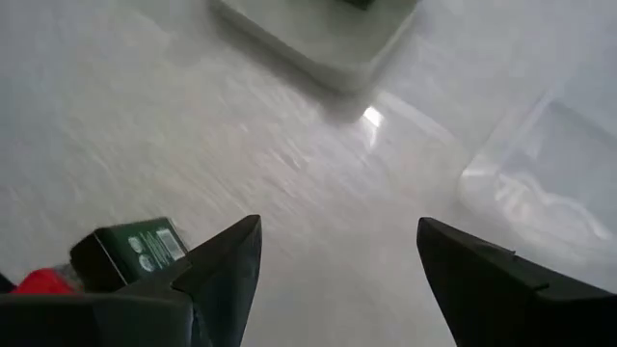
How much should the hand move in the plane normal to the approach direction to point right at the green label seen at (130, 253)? Left: 13.8 centimeters, then down: 7.4 centimeters.
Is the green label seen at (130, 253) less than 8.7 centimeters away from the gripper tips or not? No.
